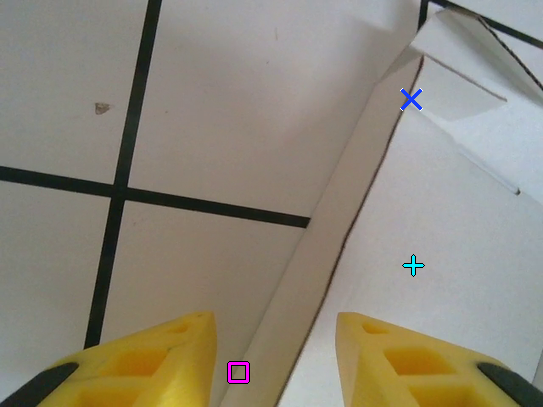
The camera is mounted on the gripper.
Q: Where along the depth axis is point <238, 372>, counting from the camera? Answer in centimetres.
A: 10.9 centimeters
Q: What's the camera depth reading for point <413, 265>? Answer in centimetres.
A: 13.1 centimeters
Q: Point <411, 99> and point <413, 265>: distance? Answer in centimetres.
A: 6.6 centimeters
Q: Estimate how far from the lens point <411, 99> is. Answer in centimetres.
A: 13.3 centimeters
